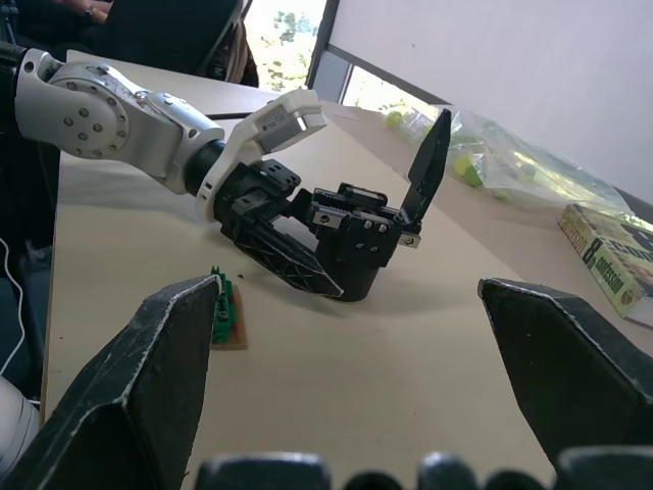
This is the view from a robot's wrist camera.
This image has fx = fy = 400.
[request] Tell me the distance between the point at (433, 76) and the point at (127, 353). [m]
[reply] Roughly 1.063 m.
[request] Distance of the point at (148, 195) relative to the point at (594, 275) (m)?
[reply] Roughly 0.445 m.
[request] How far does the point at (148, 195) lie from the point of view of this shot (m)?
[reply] Roughly 0.295 m.
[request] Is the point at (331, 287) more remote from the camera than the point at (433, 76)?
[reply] No.
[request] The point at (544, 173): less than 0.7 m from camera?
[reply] Yes.
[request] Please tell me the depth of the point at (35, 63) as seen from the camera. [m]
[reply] Roughly 0.242 m.
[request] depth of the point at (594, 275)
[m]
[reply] Roughly 0.427 m.
